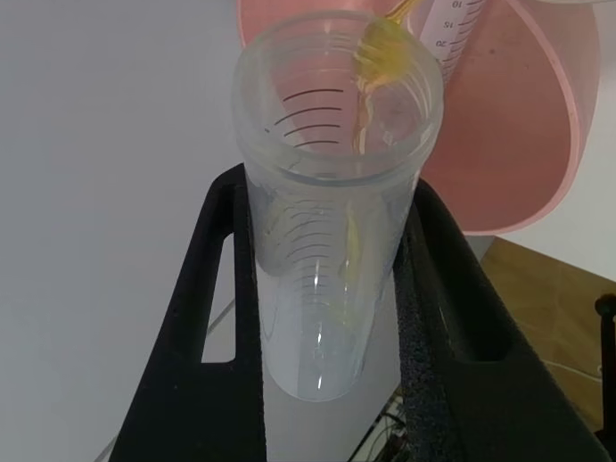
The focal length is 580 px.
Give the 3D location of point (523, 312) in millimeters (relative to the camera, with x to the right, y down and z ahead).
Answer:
(743, 279, 2049)

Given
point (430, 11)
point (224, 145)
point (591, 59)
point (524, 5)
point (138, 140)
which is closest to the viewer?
point (524, 5)

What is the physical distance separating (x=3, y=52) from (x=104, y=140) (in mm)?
67

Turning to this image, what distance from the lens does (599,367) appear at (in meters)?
2.00

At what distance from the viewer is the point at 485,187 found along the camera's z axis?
0.850 feet

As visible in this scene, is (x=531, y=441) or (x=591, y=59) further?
(x=591, y=59)

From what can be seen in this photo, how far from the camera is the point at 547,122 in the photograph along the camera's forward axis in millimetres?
243

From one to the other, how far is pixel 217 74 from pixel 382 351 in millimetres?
441

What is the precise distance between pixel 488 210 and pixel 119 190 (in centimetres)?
19.1

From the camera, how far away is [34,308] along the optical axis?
295 mm

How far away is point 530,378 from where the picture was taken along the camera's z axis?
0.244 ft

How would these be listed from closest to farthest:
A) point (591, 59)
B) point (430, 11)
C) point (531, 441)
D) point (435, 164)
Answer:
point (531, 441) < point (591, 59) < point (430, 11) < point (435, 164)

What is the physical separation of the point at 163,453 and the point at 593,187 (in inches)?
11.43

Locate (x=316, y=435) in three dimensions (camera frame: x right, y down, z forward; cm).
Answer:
(0.9, 21.8, 62.5)

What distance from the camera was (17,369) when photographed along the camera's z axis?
300 mm

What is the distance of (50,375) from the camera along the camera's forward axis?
31.8cm

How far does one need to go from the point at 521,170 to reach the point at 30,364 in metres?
0.27

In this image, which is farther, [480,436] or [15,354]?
[15,354]

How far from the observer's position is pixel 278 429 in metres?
0.54

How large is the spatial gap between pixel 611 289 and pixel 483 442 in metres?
1.82

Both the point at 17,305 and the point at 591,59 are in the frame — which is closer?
the point at 591,59

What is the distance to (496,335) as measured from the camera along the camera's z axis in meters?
0.08

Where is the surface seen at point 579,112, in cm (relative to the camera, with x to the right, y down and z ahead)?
(8.1, -3.5, 17.5)
